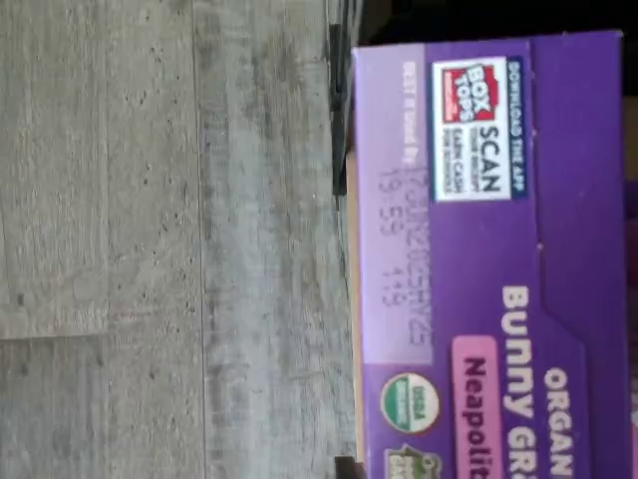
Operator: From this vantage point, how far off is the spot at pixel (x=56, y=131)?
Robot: 38.2 cm
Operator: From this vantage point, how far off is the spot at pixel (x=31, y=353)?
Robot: 36.7 cm
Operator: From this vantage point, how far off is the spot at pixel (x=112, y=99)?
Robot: 38.5 cm
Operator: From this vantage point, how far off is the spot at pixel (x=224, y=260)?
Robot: 37.6 cm
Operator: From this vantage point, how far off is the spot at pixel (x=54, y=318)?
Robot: 37.0 cm
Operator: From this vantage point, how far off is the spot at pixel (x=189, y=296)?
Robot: 37.3 cm
